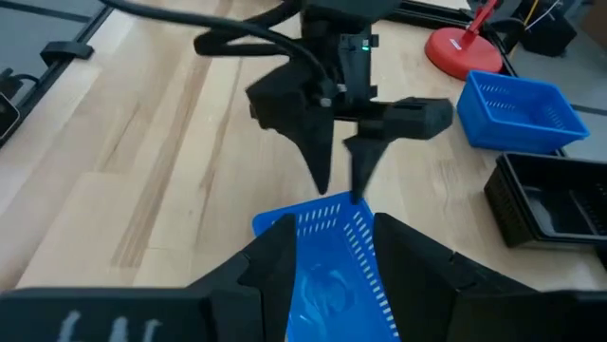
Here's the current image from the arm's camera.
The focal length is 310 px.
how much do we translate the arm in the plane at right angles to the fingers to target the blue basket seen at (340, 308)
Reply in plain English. The end effector points straight at the blue basket seen at (340, 308) after shifting 22 mm to the right and 171 mm down.
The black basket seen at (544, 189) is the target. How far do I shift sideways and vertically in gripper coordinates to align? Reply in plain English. Aligning the claw with the black basket seen at (544, 189) in the gripper's frame takes 313 mm to the right and 111 mm down.
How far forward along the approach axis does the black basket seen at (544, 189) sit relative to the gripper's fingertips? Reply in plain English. The gripper's remaining advance to be level with the black basket seen at (544, 189) is 283 mm.
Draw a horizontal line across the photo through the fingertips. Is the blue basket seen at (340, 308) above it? No.
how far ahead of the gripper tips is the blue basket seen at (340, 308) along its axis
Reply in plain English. Ignoring sideways offset, the blue basket seen at (340, 308) is ahead of the fingertips along the approach axis by 136 mm.
